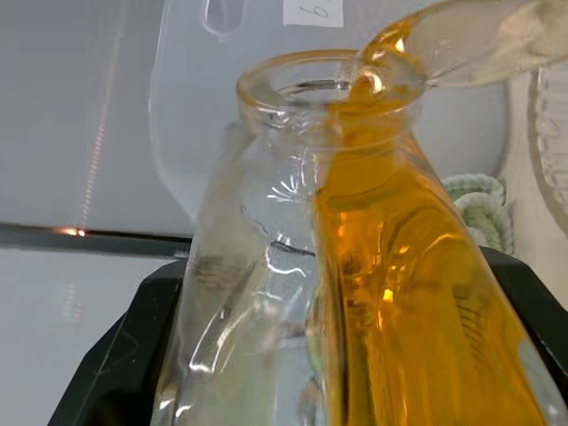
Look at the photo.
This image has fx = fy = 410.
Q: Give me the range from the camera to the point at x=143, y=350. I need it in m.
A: The camera is 0.064 metres from the point at x=143, y=350.
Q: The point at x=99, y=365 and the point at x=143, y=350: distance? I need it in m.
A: Around 0.007 metres, point to point.
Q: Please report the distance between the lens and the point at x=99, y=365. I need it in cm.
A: Estimated at 6.3 centimetres.
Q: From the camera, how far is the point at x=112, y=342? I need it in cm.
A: Close to 6.6 centimetres.
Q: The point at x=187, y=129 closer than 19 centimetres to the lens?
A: No.
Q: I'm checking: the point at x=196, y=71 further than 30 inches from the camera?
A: No.
